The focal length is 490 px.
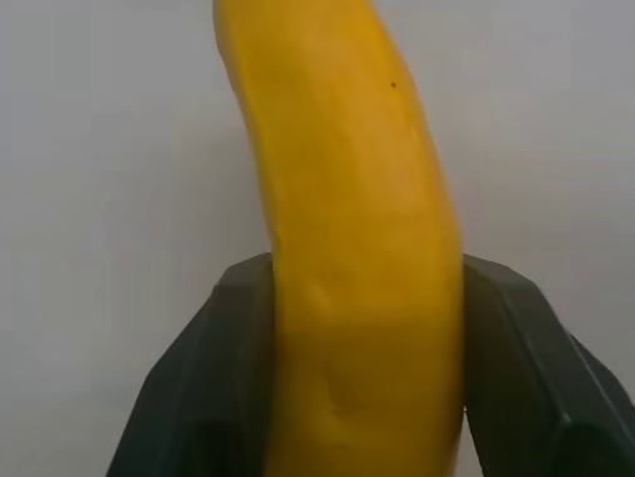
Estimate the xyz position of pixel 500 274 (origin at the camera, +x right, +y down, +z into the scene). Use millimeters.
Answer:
(28, 6, 75)

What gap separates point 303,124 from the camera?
0.08 metres

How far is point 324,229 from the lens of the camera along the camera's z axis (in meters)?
0.08

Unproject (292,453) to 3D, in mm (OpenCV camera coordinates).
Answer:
(-4, 33, 75)

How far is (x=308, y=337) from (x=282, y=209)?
0.02 meters

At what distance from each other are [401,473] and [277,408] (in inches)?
0.83

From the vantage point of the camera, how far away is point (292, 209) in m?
0.08

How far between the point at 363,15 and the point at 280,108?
0.071 ft

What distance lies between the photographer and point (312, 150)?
0.08m

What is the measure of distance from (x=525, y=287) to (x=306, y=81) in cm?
4.7

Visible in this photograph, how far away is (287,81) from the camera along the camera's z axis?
3.19 inches

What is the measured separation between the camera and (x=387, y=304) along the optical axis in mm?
74

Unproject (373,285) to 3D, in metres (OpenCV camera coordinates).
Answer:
(0.008, 0.007, 0.074)

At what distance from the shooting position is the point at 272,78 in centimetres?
8.3

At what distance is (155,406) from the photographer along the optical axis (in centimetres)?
6.5

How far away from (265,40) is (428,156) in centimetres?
3.4

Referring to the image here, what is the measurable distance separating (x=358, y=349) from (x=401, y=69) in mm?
48

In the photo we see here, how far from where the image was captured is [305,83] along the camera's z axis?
8.0 cm
